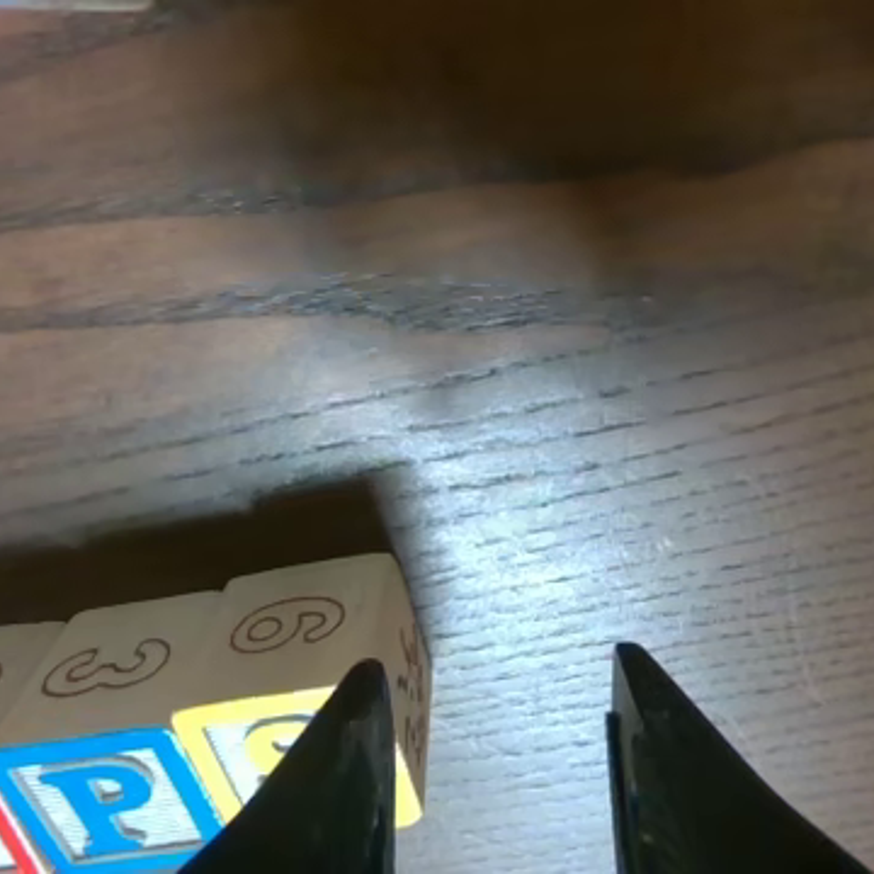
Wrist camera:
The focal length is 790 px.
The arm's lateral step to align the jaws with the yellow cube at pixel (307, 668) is 0.024m to the left.
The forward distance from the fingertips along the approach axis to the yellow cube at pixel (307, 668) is 0.016m.
